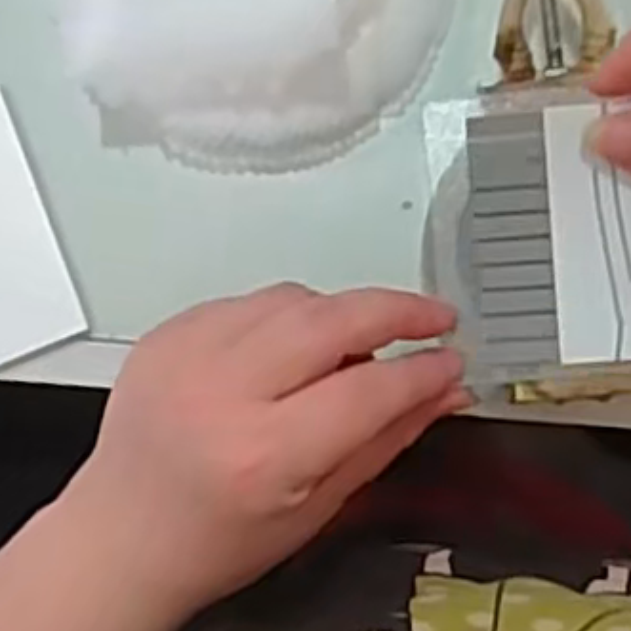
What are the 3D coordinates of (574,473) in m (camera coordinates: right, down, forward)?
(0.222, 0.136, 1.030)

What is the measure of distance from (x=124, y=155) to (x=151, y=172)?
0.01 metres

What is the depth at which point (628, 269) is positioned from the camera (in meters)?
0.36

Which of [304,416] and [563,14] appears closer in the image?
[304,416]

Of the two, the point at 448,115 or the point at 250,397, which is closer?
the point at 250,397

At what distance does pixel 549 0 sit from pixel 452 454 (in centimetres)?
49.4

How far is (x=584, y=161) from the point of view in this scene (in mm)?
355

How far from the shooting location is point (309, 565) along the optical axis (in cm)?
44.7

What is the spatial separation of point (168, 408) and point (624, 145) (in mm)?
151

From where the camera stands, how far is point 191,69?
0.39 meters

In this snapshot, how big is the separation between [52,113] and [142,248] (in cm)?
6.0

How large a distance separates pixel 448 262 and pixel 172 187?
4.37 inches

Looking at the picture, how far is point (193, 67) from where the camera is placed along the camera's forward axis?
0.39 m

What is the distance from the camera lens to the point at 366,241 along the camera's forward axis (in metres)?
0.42

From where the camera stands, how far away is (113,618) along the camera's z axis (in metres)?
0.35

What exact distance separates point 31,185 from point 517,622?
8.92 inches

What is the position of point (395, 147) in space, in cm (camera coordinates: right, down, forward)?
(2.8, -5.9, 41.8)

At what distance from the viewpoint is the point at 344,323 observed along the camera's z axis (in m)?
0.34

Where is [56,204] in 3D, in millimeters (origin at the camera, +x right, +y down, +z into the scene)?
(-94, -40, 424)

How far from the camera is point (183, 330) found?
358 mm

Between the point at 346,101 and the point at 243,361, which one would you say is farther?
the point at 346,101
